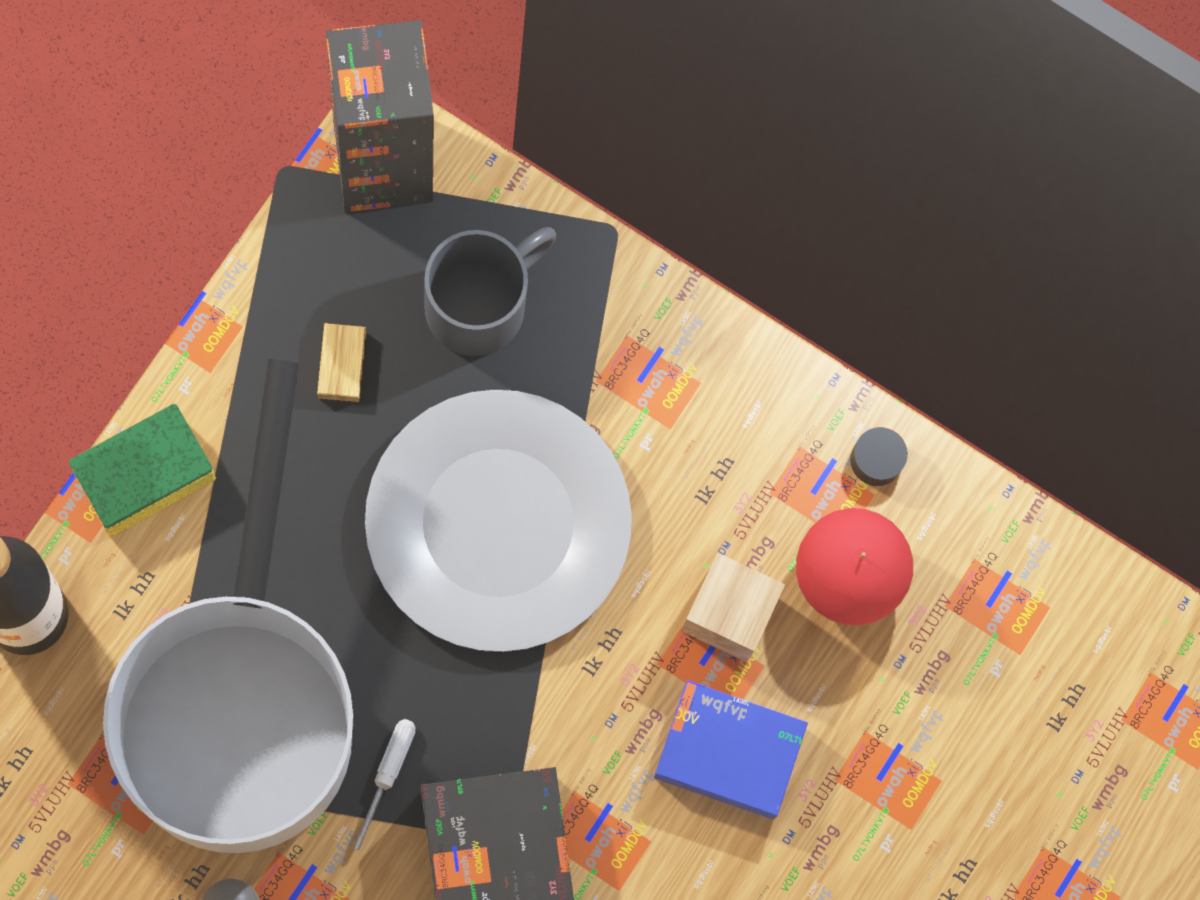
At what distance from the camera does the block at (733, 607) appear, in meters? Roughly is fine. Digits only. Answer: 2.3
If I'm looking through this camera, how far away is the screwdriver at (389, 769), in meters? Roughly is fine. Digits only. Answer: 2.3
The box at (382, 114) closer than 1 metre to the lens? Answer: no
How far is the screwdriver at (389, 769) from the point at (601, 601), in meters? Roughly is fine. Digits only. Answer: 0.2
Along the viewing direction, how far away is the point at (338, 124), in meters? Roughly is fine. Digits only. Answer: 2.2
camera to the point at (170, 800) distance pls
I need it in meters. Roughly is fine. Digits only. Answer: 2.3
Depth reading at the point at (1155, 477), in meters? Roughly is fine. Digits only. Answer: 3.1
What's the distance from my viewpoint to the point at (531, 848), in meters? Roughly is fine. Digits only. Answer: 2.3
